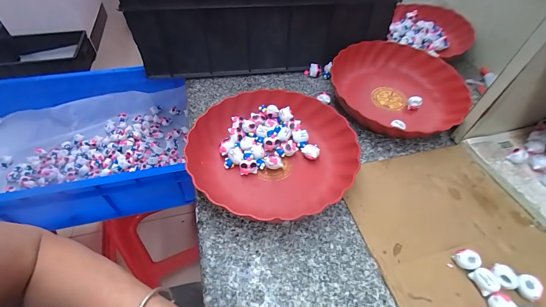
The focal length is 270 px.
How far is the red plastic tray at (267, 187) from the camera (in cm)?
41.1
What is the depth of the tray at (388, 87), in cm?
50.3
